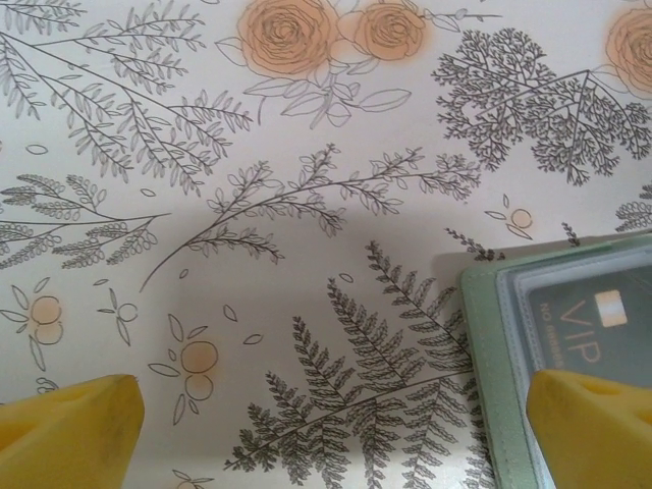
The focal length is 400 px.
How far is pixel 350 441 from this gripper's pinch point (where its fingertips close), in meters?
0.050

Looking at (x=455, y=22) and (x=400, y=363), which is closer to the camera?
(x=400, y=363)

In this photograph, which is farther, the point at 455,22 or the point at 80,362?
the point at 455,22

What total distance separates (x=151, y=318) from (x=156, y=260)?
0.068ft

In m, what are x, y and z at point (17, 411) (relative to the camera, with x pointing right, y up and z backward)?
(-0.058, -0.031, -0.073)

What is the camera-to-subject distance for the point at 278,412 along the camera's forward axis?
13.4cm

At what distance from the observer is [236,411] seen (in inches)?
5.29

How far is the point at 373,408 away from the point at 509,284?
0.062 m

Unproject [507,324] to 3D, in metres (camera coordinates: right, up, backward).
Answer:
(0.059, -0.026, -0.130)

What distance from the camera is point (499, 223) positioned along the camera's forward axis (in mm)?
145

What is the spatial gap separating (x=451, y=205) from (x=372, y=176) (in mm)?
31

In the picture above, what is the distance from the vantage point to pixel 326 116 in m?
0.152

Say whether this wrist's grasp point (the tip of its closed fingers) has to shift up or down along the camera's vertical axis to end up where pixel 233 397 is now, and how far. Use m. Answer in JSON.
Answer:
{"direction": "down", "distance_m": 0.018}

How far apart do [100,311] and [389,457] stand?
11.3 centimetres

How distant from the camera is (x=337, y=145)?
150 mm

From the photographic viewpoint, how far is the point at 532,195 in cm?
14.7

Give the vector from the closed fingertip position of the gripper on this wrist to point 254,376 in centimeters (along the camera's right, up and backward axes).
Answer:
(-2.8, -1.1, -4.3)

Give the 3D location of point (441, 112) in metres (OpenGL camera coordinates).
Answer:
(0.043, 0.051, -0.152)

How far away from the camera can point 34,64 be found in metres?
0.156

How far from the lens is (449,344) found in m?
0.138

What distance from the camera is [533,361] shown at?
0.127 meters

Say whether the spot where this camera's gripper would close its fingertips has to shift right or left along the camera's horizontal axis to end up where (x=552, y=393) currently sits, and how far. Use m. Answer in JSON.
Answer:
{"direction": "right", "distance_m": 0.046}

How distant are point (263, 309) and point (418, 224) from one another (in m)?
0.063

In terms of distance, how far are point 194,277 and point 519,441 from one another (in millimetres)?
122
